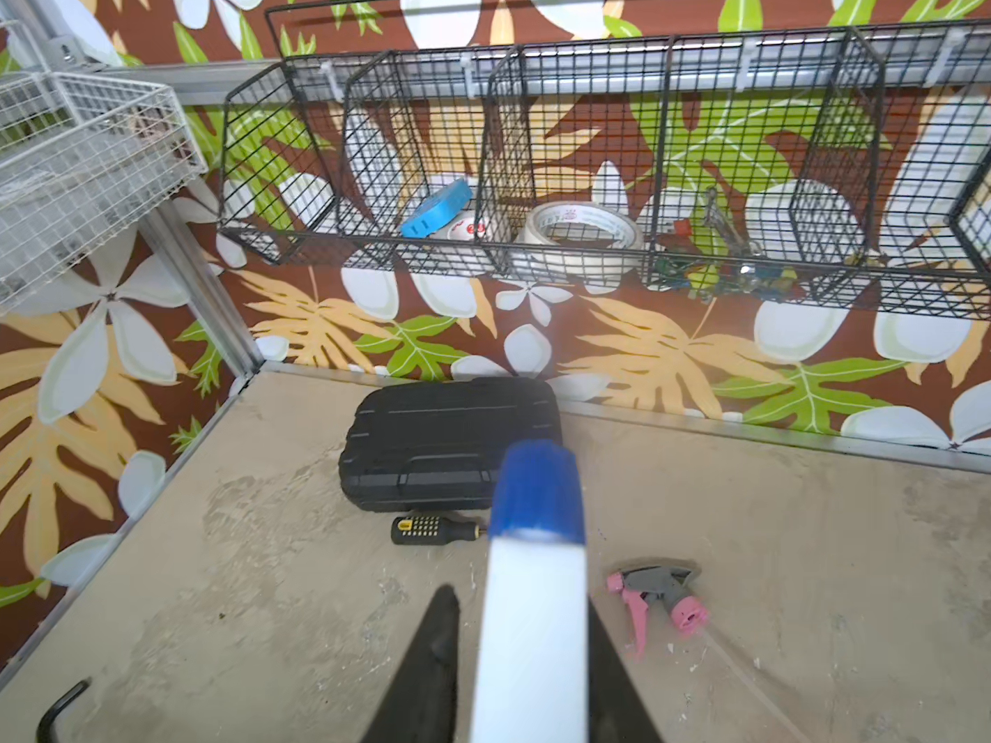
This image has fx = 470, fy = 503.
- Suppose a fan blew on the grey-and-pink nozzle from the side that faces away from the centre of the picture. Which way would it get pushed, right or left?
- left
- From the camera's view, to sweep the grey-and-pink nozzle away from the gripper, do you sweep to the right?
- yes
